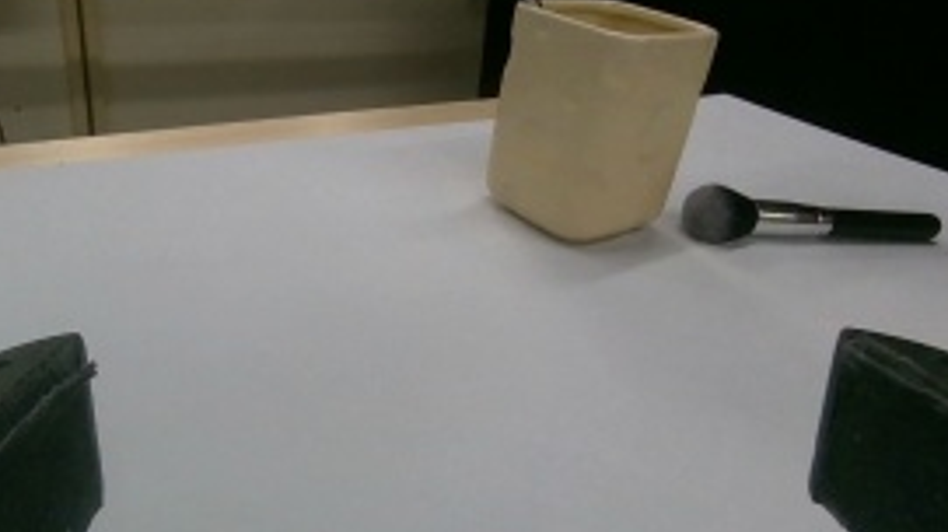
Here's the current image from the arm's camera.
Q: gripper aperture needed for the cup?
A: roughly 96 mm
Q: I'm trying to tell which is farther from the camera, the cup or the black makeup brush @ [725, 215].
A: the black makeup brush
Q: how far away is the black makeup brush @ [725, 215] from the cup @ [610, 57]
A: roughly 124 mm
